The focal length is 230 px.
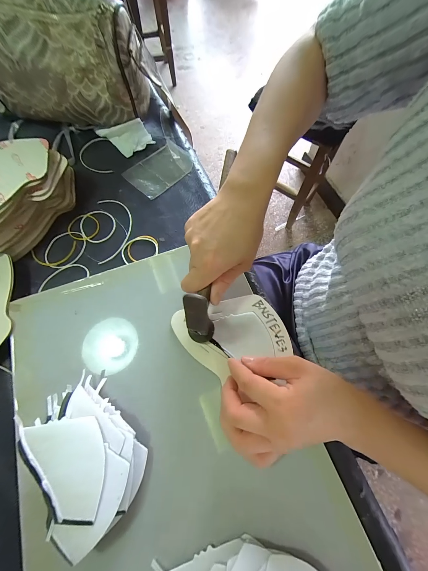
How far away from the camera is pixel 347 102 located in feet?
0.78

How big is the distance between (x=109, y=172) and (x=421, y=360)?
45.6 cm

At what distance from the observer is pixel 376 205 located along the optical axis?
7.03 inches

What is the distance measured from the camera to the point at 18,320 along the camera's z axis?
0.27 meters

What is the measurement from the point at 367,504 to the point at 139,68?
2.023 feet

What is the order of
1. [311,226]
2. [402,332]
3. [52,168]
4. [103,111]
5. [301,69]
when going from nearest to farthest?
1. [402,332]
2. [301,69]
3. [52,168]
4. [103,111]
5. [311,226]

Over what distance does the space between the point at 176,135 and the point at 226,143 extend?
1459 millimetres

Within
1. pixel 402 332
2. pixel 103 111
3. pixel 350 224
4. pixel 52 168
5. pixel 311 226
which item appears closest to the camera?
pixel 402 332

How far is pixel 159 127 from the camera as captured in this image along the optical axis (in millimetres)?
423

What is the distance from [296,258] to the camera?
43.1 cm

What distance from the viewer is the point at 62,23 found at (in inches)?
12.48

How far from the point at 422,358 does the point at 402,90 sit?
9.08 inches

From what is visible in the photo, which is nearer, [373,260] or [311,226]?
[373,260]

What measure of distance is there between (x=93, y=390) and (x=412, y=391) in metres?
0.28

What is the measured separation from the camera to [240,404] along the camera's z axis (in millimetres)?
205

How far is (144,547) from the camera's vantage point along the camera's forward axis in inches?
7.96

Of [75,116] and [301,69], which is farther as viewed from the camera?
[75,116]

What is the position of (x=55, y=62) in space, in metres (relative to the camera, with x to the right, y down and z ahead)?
(-0.224, -0.315, 0.322)

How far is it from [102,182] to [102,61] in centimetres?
16.1

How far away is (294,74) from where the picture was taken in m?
0.24

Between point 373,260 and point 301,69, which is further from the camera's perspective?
point 301,69

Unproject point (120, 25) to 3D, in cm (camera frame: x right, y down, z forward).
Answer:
(-12.6, -34.8, 30.5)

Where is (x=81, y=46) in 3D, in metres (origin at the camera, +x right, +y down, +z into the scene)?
(-0.190, -0.342, 0.325)
